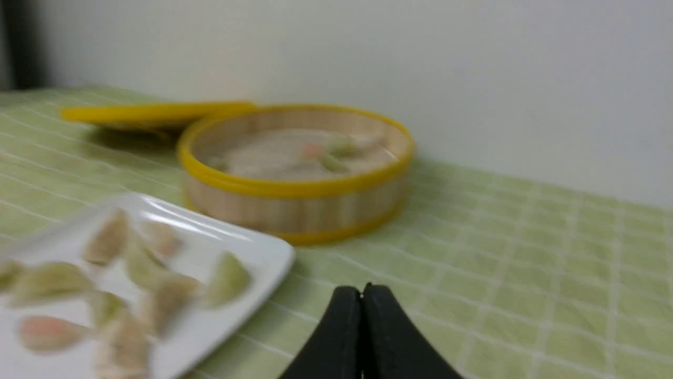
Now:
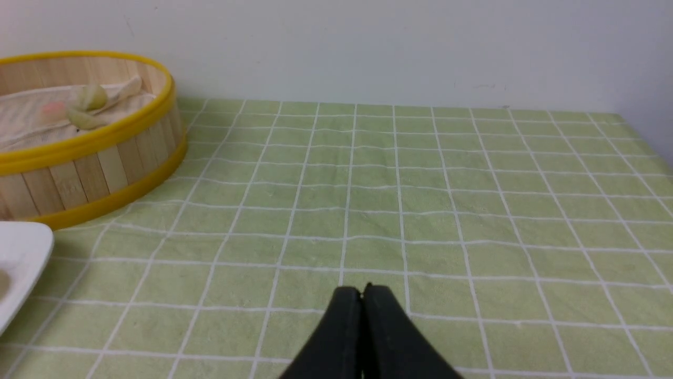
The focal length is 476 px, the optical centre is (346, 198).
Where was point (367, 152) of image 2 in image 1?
[583, 242]
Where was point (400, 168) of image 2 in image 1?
[619, 267]
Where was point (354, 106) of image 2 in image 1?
[576, 191]
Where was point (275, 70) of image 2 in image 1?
[499, 144]
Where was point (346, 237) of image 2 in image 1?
[546, 322]
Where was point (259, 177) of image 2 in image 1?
[466, 242]
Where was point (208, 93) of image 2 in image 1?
[431, 156]
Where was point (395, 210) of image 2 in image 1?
[605, 309]
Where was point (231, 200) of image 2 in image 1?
[436, 258]
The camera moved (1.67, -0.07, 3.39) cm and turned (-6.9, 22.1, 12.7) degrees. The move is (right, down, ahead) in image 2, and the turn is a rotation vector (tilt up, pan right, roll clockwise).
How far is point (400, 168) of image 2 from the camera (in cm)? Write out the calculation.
Same point in image 1: (619, 267)
Lens distortion: small
With the camera's turn undone = (619, 267) rotated by (6.9, -22.1, -12.7) degrees = (412, 169)
Shift in x = 412 - 400 = 12 px
Pixels from centre = 412 - 346 = 66 px
Depth = (focal length * move right - pixels from centre * move ahead) / shift = (476 * 1.67 - 66 * 3.39) / 12 = (794.92 - 223.74) / 12 = 571.18 / 12 = 47.6 cm
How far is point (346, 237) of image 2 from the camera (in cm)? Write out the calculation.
Same point in image 1: (546, 322)
Lens distortion: small
With the camera's turn undone = (546, 322) rotated by (6.9, -22.1, -12.7) degrees = (365, 232)
Shift in x = 365 - 346 = 19 px
Pixels from centre = 365 - 346 = 19 px
Depth = (focal length * move right - pixels from centre * move ahead) / shift = (476 * 1.67 - 19 * 3.39) / 19 = (794.92 - 64.41) / 19 = 730.51 / 19 = 38.4 cm
